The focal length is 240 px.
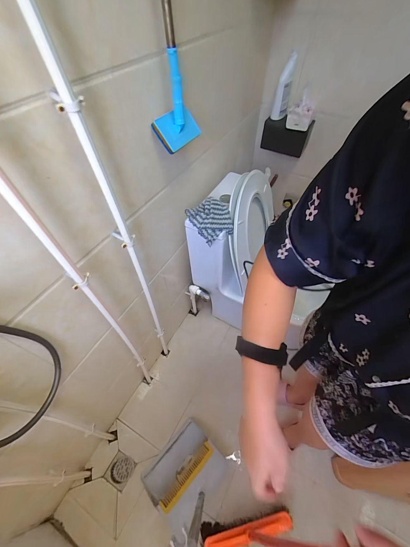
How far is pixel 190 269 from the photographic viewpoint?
3.678 ft

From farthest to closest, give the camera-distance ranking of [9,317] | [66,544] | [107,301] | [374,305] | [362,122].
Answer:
[66,544] → [107,301] → [9,317] → [374,305] → [362,122]

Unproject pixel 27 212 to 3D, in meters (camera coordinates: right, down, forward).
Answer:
(-0.274, -0.094, 0.363)

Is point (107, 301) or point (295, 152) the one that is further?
point (295, 152)

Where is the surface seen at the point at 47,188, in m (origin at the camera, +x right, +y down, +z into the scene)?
(-0.287, -0.154, 0.429)

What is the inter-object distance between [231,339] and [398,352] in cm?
107.6

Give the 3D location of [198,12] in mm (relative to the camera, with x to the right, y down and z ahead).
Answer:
(-17, -637, 573)

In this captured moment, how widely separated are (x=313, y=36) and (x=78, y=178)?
0.931 meters

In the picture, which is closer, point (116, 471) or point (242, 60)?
point (242, 60)

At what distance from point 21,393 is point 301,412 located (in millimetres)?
1109

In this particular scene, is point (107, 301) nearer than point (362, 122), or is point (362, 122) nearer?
point (362, 122)

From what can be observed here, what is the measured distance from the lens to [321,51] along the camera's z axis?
83.8cm

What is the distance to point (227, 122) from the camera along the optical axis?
102.1 cm

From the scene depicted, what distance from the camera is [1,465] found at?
588 mm

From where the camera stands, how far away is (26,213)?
0.363 meters

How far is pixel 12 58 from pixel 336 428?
35.20 inches

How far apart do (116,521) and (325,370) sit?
3.310ft

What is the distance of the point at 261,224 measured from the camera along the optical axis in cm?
102.9

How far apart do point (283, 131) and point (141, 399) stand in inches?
54.89

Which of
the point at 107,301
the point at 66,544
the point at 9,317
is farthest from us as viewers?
the point at 66,544

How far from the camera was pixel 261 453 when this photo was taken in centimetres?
29.9

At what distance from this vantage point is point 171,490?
0.900 meters

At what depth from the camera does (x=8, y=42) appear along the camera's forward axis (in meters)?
0.310
